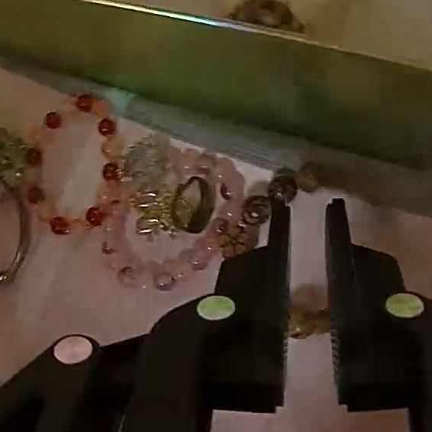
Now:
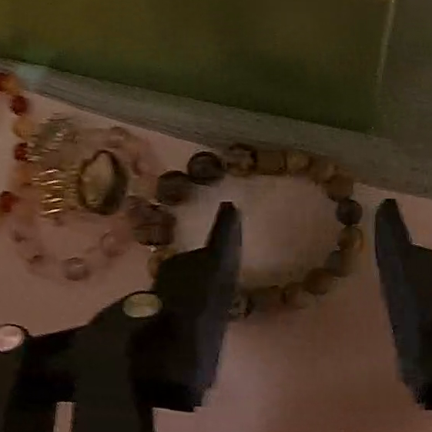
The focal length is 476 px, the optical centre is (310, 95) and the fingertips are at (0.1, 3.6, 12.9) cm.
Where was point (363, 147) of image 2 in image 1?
[421, 183]
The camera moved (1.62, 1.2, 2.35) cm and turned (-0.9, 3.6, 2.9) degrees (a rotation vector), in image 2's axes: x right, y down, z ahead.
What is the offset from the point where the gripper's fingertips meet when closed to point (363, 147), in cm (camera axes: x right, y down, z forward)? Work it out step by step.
Same point in image 1: (421, 183)
Lens distortion: too large to triangulate
Depth by eye ≈ 15.6 cm
Right of the camera = (x - centre x) * depth / focal length = (363 - 310) * 15.6 / 476 = 1.7 cm
Down from the camera = (y - centre y) * depth / focal length = (147 - 95) * 15.6 / 476 = 1.7 cm
From the fingertips = (right, down, depth) - fingertips = (1.7, 1.7, 15.6) - (0.1, 3.6, 12.9) = (1.6, -1.9, 2.7) cm
Between the fingers? no
